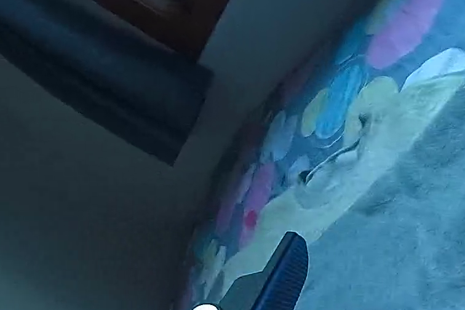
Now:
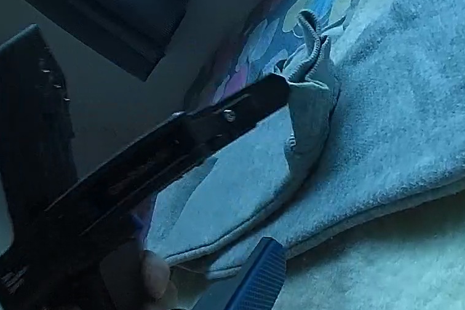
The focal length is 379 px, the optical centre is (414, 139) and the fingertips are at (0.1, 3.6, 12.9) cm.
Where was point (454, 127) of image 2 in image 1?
out of view
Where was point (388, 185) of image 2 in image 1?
out of view
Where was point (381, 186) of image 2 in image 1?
out of view
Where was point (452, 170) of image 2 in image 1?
out of view
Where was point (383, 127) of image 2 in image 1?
[394, 299]
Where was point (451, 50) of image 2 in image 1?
[444, 244]
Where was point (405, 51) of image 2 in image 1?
[410, 223]
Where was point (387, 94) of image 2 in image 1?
[397, 265]
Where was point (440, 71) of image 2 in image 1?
[436, 261]
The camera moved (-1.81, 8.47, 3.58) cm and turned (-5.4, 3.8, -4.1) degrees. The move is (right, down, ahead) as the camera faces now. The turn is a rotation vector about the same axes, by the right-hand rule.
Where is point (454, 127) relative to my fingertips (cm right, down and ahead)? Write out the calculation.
Same point in image 1: out of view, so can't triangulate
Estimated depth ≈ 15.2 cm
Right of the camera = (x - centre x) × depth / focal length = (454 - 414) × 15.2 / 379 = 1.6 cm
Down from the camera = (y - centre y) × depth / focal length = (127 - 139) × 15.2 / 379 = -0.5 cm
From the fingertips = (right, down, depth) - fingertips = (1.6, -0.5, 15.2) - (0.1, 3.6, 12.9) = (1.5, -4.1, 2.3) cm
Between the fingers? no
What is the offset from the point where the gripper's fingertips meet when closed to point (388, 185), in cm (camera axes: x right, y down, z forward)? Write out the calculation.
Same point in image 1: out of view, so can't triangulate
Estimated depth ≈ 15.9 cm
Right of the camera = (x - centre x) × depth / focal length = (388 - 414) × 15.9 / 379 = -1.1 cm
Down from the camera = (y - centre y) × depth / focal length = (185 - 139) × 15.9 / 379 = 1.9 cm
From the fingertips = (right, down, depth) - fingertips = (-1.1, 1.9, 15.9) - (0.1, 3.6, 12.9) = (-1.2, -1.7, 3.0) cm
Between the fingers? no
